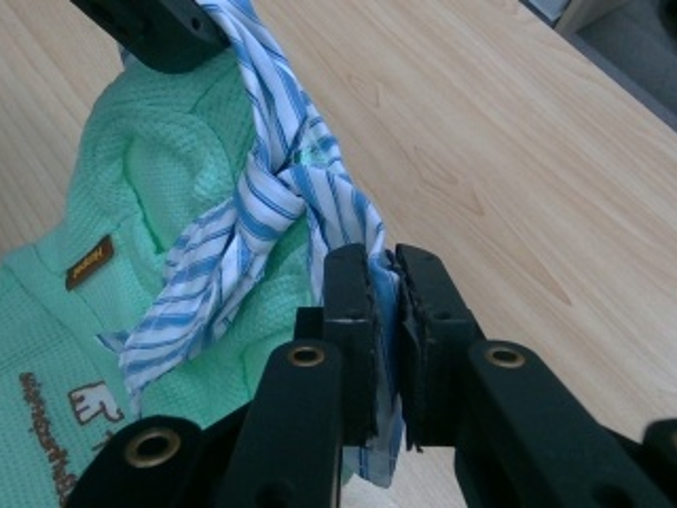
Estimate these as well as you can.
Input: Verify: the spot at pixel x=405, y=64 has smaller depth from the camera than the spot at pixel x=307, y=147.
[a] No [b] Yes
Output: a
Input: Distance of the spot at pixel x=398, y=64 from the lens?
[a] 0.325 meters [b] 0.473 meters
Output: a
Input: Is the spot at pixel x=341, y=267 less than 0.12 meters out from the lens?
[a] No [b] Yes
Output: b
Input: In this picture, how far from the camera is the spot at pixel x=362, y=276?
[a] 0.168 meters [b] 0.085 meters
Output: b
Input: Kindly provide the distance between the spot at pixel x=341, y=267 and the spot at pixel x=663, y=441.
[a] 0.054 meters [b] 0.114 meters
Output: a
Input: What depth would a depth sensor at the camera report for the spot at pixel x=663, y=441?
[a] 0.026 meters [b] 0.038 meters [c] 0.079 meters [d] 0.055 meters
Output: d
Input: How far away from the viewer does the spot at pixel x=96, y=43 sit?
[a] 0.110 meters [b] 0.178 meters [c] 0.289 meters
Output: c
